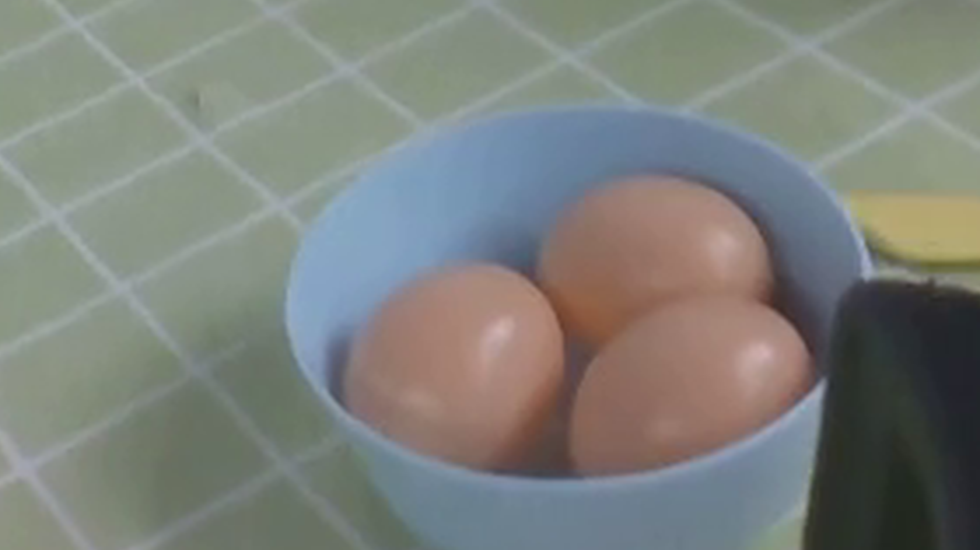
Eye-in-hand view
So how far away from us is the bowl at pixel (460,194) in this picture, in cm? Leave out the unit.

50.6

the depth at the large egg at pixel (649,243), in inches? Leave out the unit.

18.5

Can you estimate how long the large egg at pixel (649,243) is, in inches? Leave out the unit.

1.9

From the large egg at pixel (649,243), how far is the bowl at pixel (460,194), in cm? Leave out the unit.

5.2

